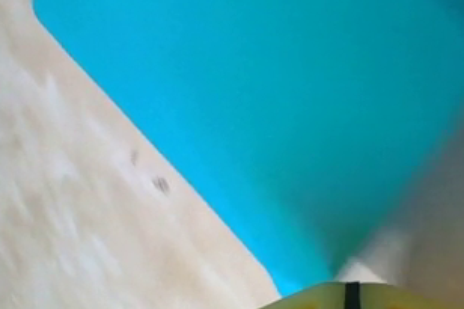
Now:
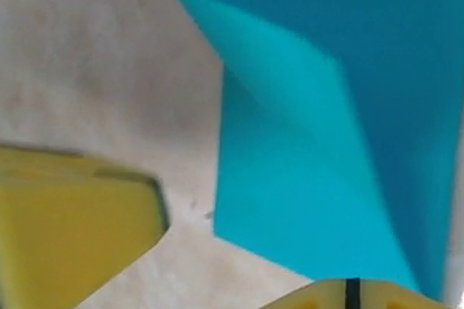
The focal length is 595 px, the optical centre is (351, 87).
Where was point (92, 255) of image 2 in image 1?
out of view
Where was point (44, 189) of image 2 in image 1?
out of view
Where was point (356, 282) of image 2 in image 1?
on the gripper
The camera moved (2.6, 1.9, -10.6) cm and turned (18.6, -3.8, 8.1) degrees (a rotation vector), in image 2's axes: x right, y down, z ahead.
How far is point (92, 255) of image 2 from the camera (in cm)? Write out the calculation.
Match in image 1: out of view, so can't triangulate
Estimated depth ≈ 13.0 cm
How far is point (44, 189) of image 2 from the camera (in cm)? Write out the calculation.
Match in image 1: out of view, so can't triangulate
Estimated depth ≈ 12.5 cm
